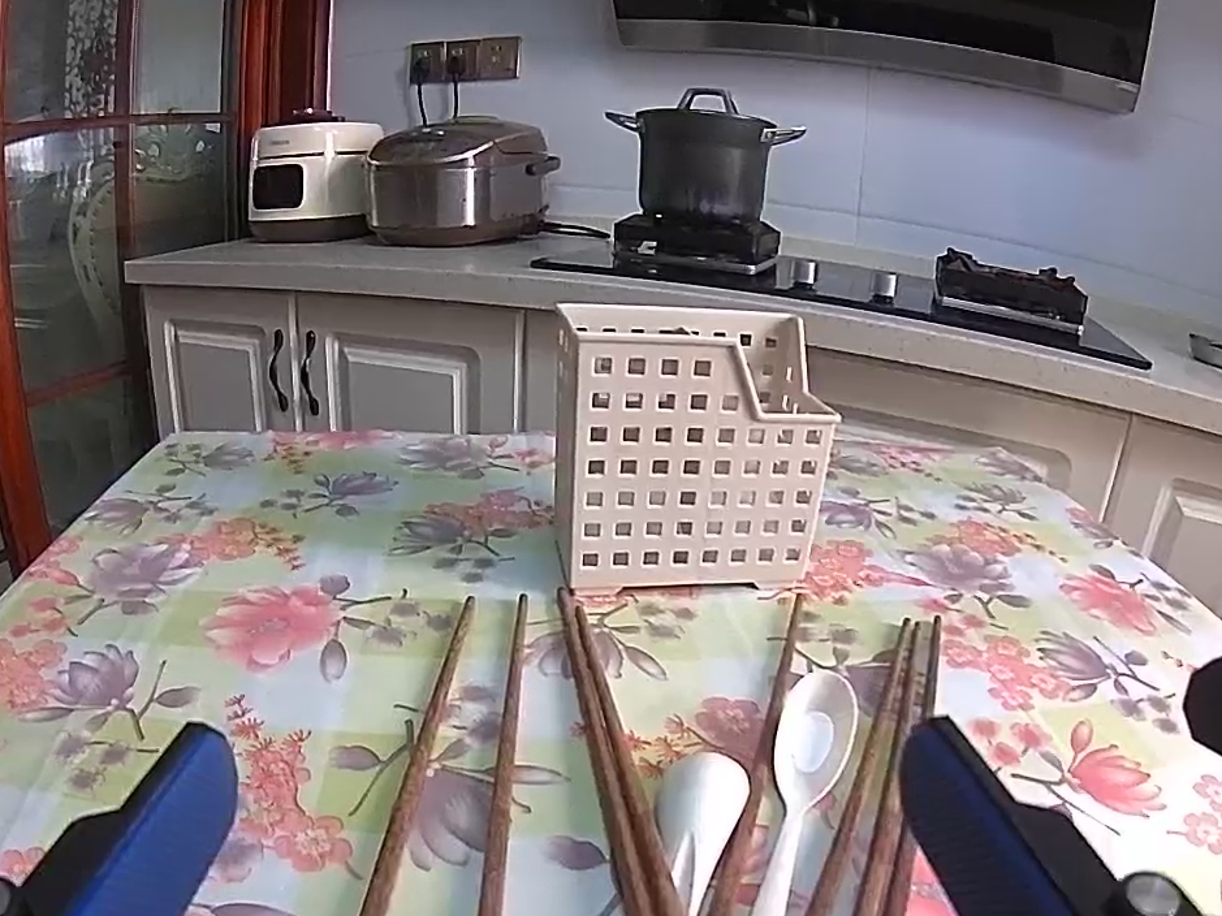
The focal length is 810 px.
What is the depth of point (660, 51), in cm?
132.1
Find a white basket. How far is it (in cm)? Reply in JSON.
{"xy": [691, 427], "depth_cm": 41.7}
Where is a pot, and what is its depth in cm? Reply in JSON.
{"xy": [699, 161], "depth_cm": 103.8}
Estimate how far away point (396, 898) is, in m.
0.254
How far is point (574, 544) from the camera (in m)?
0.433
